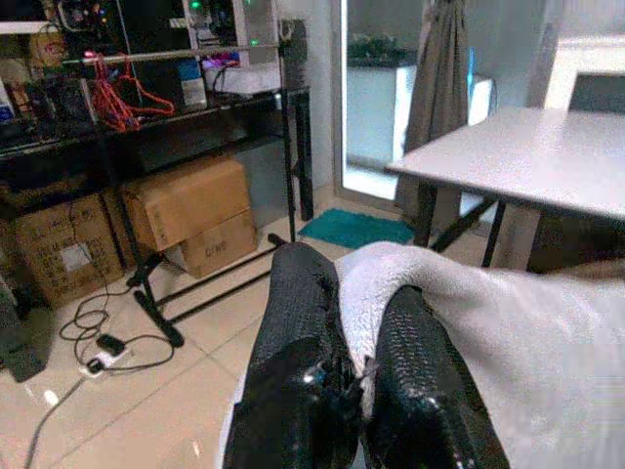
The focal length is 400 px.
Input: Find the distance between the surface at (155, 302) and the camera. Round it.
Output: The distance from the camera to the surface at (155, 302) is 51 inches.
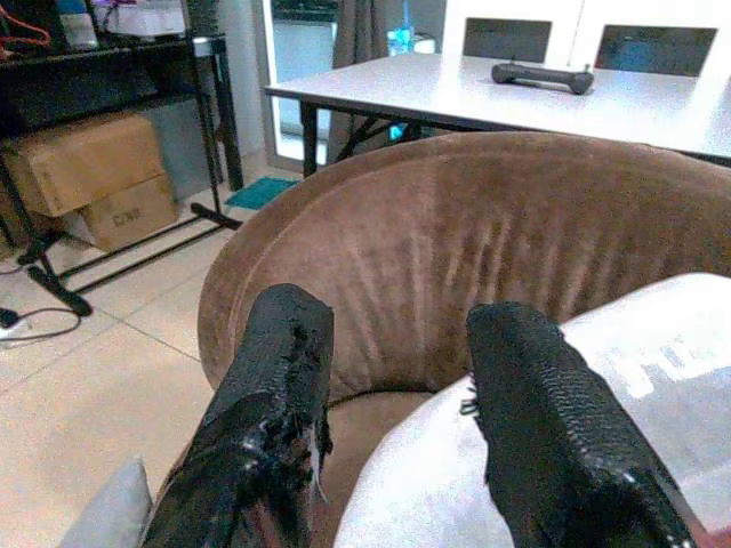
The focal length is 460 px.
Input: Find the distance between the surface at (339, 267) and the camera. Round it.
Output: The distance from the camera to the surface at (339, 267) is 23 inches.
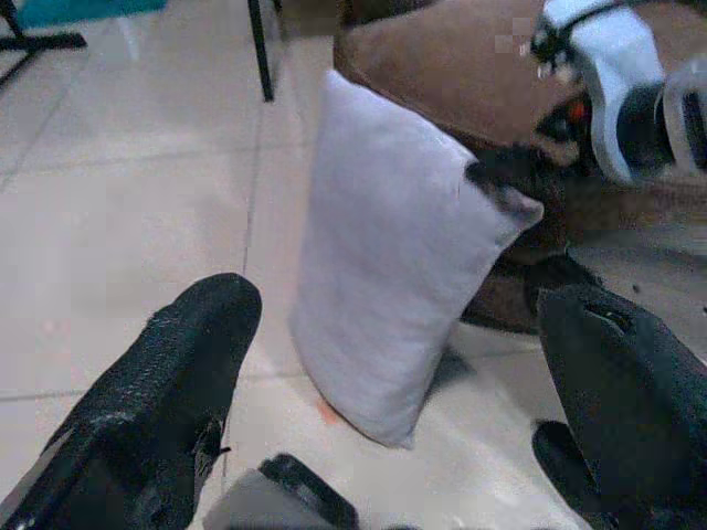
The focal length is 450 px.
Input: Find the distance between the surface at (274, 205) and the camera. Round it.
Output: The distance from the camera to the surface at (274, 205) is 33 inches.
